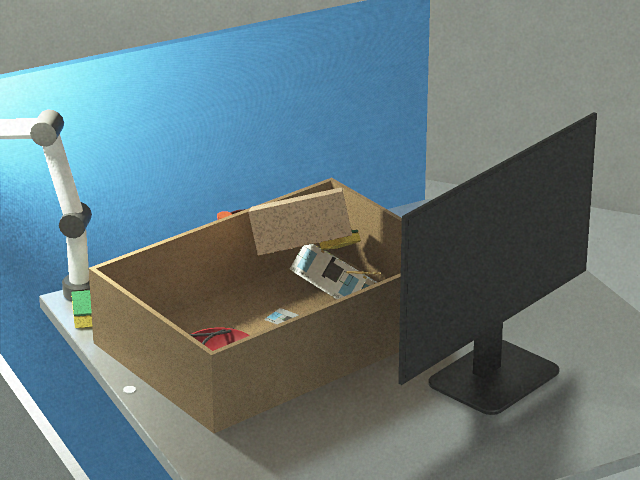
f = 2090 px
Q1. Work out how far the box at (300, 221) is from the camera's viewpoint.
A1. Roughly 4.05 m

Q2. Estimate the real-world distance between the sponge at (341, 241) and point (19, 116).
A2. Roughly 0.74 m

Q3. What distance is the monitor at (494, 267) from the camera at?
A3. Roughly 3.86 m

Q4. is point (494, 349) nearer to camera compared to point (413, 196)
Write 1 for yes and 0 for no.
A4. 1

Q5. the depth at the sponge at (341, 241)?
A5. Roughly 4.20 m

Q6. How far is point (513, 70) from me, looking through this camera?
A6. Roughly 6.46 m

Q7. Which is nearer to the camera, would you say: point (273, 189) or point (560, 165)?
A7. Point (560, 165)

